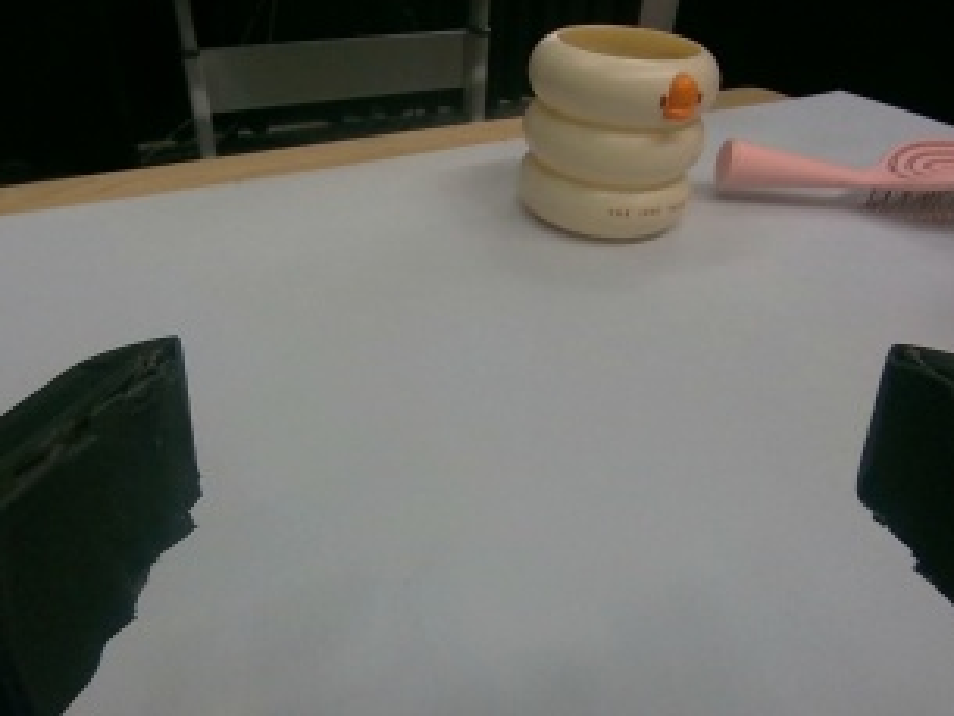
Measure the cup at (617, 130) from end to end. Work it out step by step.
Actual span ≈ 12.8 cm
Edge pixels: (607, 239), (628, 27)
Span in pixels = √((628 − 607)² + (239 − 27)²) = 213 px
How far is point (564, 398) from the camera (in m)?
0.28
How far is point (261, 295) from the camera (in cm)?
32.8
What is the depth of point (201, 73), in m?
1.56
